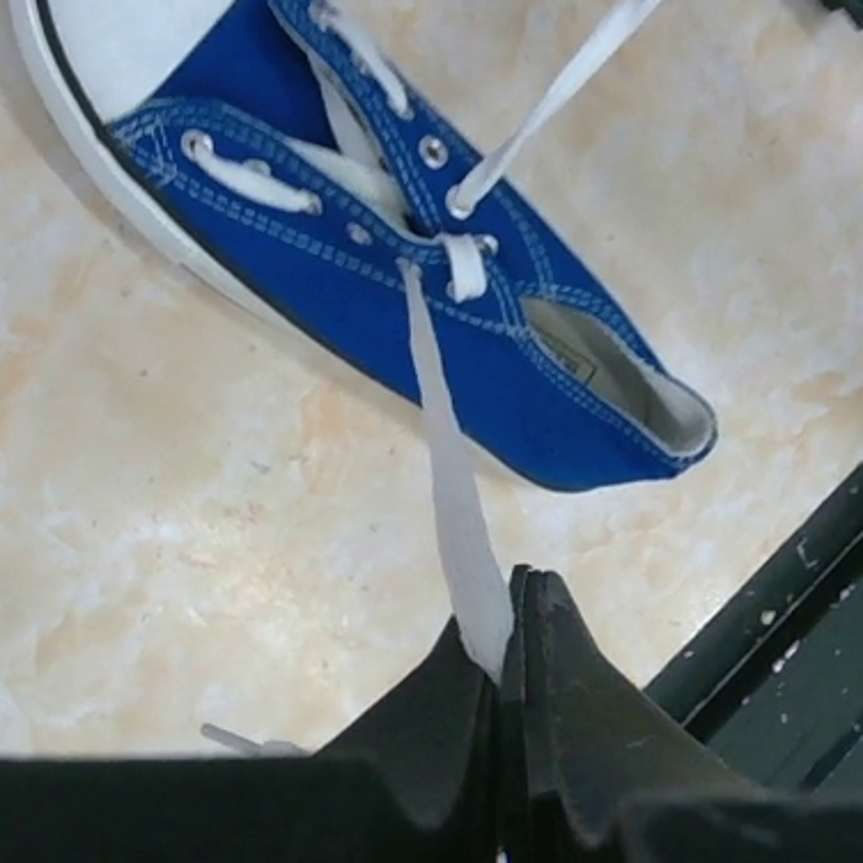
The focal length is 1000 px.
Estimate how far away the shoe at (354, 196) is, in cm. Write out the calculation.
Real span: about 8.5 cm
Edge pixels: (250, 310), (435, 109)
Apparent span = sqrt((435 - 250)^2 + (310 - 109)^2) = 273 px
Distance = focal length * real span / apparent span = 1000 * 8.5 / 273 = 31.1 cm
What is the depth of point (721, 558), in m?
0.43
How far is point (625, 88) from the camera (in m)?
0.38
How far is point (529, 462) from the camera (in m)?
0.33
